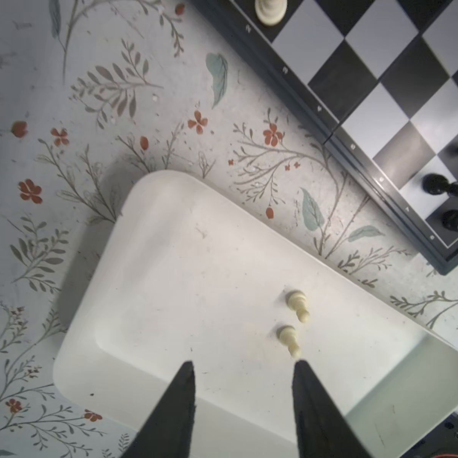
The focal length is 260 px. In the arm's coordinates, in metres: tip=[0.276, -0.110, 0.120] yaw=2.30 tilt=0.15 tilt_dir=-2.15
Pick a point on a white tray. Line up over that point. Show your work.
White tray: pixel (198, 272)
Going straight down, the gripper lands at: (245, 254)
Gap right in the picture ≈ -0.036 m
Gap up in the picture ≈ -0.015 m
Picture right, in the arm's axes = (cos(yaw), sin(yaw)) = (cos(2.30), sin(2.30)) = (-0.666, 0.746)
Picture up, in the arm's axes = (-sin(yaw), cos(yaw)) = (-0.746, -0.666)
Move = gap right × picture right + gap up × picture up = -0.036 × (-0.666, 0.746) + (-0.015) × (-0.746, -0.666) = (0.035, -0.017) m
Goal = tip + move = (0.276, -0.110) + (0.035, -0.017) = (0.311, -0.127) m
Length of the move = √(0.035² + (-0.017)²) = 0.039 m
Already lined up (within 0.02 m)? 0.039 ≥ 0.02, so no
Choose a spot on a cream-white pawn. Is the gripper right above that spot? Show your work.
Cream-white pawn: pixel (287, 333)
Going straight down, the gripper lands at: (245, 254)
Gap right in the picture ≈ 0.034 m
Gap up in the picture ≈ -0.063 m
Picture right, in the arm's axes = (cos(yaw), sin(yaw)) = (cos(2.30), sin(2.30)) = (-0.666, 0.746)
Picture up, in the arm's axes = (-sin(yaw), cos(yaw)) = (-0.746, -0.666)
Move = gap right × picture right + gap up × picture up = 0.034 × (-0.666, 0.746) + (-0.063) × (-0.746, -0.666) = (0.024, 0.067) m
Goal = tip + move = (0.276, -0.110) + (0.024, 0.067) = (0.300, -0.043) m
Length of the move = √(0.024² + 0.067²) = 0.071 m
Lined up (within 0.02 m)? 0.071 ≥ 0.02, so no
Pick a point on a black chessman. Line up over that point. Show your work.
Black chessman: pixel (455, 220)
Going straight down, the gripper lands at: (245, 254)
Gap right in the picture ≈ 0.133 m
Gap up in the picture ≈ 0.032 m
Picture right, in the arm's axes = (cos(yaw), sin(yaw)) = (cos(2.30), sin(2.30)) = (-0.666, 0.746)
Picture up, in the arm's axes = (-sin(yaw), cos(yaw)) = (-0.746, -0.666)
Move = gap right × picture right + gap up × picture up = 0.133 × (-0.666, 0.746) + 0.032 × (-0.746, -0.666) = (-0.112, 0.078) m
Goal = tip + move = (0.276, -0.110) + (-0.112, 0.078) = (0.164, -0.032) m
Length of the move = √((-0.112)² + 0.078²) = 0.136 m
Already lined up (within 0.02 m)? 0.136 ≥ 0.02, so no
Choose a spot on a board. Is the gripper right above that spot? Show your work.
Board: pixel (401, 78)
Going straight down, the gripper lands at: (245, 254)
Gap right in the picture ≈ 0.086 m
Gap up in the picture ≈ 0.107 m
Picture right, in the arm's axes = (cos(yaw), sin(yaw)) = (cos(2.30), sin(2.30)) = (-0.666, 0.746)
Picture up, in the arm's axes = (-sin(yaw), cos(yaw)) = (-0.746, -0.666)
Move = gap right × picture right + gap up × picture up = 0.086 × (-0.666, 0.746) + 0.107 × (-0.746, -0.666) = (-0.137, -0.007) m
Goal = tip + move = (0.276, -0.110) + (-0.137, -0.007) = (0.139, -0.117) m
Length of the move = √((-0.137)² + (-0.007)²) = 0.137 m
Lined up (within 0.02 m)? 0.137 ≥ 0.02, so no
